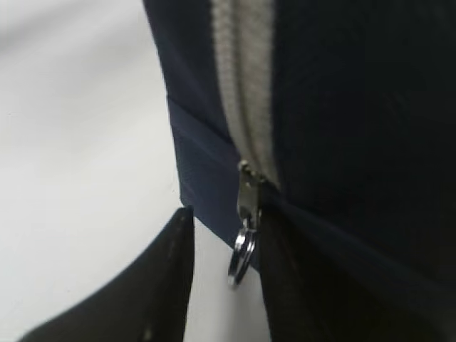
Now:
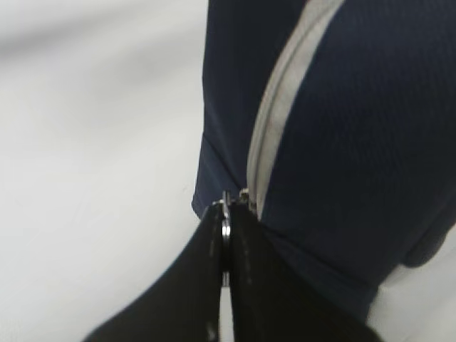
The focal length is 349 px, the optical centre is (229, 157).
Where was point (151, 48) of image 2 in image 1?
[119, 28]
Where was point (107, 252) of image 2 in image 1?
[86, 276]
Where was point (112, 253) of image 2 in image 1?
[92, 276]
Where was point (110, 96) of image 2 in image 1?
[76, 89]
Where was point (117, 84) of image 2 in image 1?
[84, 74]
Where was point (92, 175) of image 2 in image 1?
[60, 183]
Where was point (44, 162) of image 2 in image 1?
[3, 176]
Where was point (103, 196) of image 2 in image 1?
[76, 206]
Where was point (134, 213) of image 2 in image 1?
[115, 221]
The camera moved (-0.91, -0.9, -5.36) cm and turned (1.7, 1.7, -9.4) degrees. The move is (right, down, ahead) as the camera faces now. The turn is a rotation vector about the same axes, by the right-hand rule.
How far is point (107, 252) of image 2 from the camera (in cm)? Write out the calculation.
Same point in image 1: (86, 276)
Lens distortion: small
Corrected for the turn = (86, 276) rotated by (-1.7, -1.7, 9.4) degrees = (53, 263)
Parallax in x = 53 - 107 = -54 px
Pixels from centre = 53 - 229 = -176 px
Depth = (focal length * move right - pixels from centre * move ahead) / parallax = (349 * (-0.91) - (-176) * (-5.36)) / (-54) = (-317.59 - 943.36) / (-54) = -1260.95 / (-54) = 23.4 cm
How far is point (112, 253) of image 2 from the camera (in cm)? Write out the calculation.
Same point in image 1: (92, 276)
Lens distortion: small
Corrected for the turn = (92, 276) rotated by (-1.7, -1.7, 9.4) degrees = (60, 264)
Parallax in x = 60 - 112 = -52 px
Pixels from centre = 60 - 229 = -169 px
Depth = (focal length * move right - pixels from centre * move ahead) / parallax = (349 * (-0.91) - (-169) * (-5.36)) / (-52) = (-317.59 - 905.84) / (-52) = -1223.43 / (-52) = 23.5 cm
